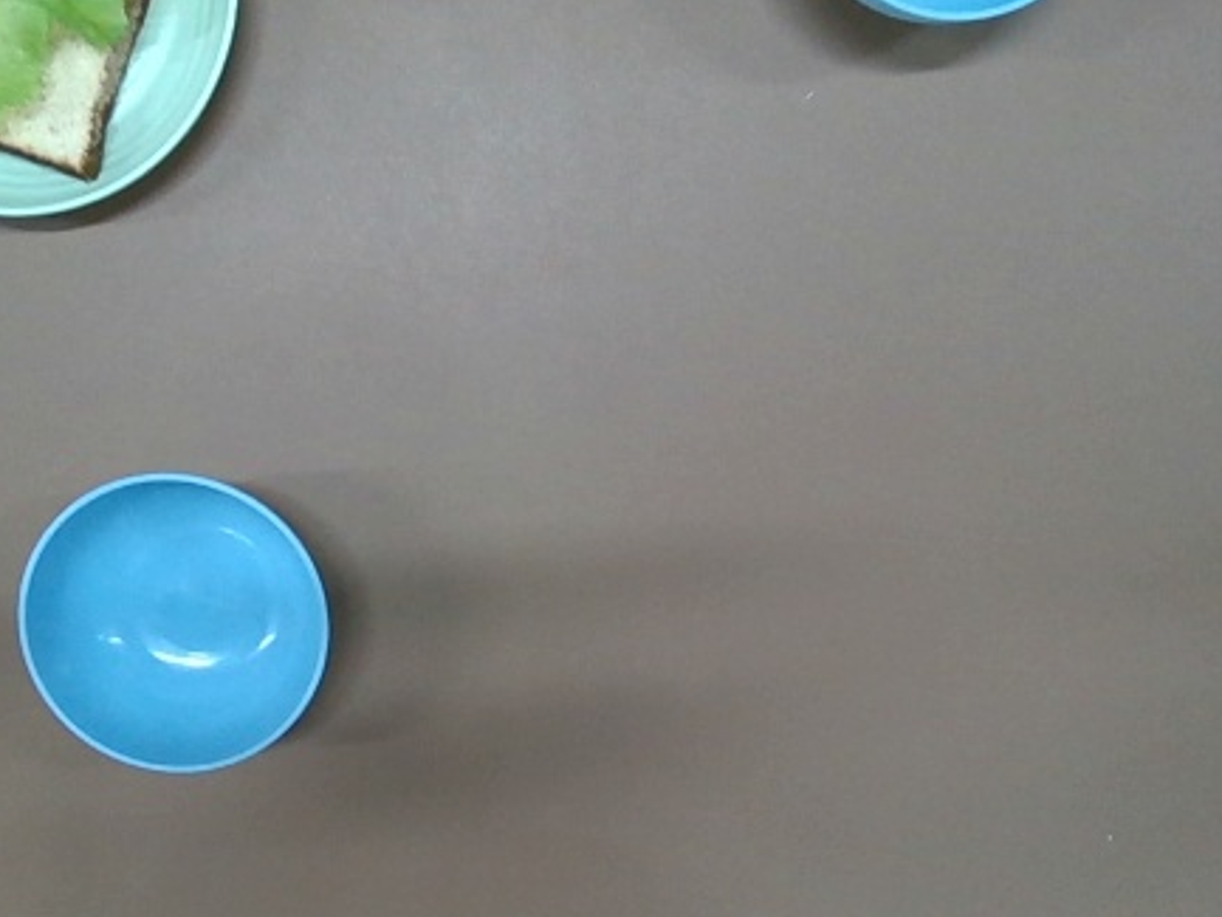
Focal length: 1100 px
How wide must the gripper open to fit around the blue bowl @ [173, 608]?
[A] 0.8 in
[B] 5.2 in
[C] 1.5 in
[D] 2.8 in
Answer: [B]
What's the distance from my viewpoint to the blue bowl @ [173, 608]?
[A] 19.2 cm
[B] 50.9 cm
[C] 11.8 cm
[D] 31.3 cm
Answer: [B]
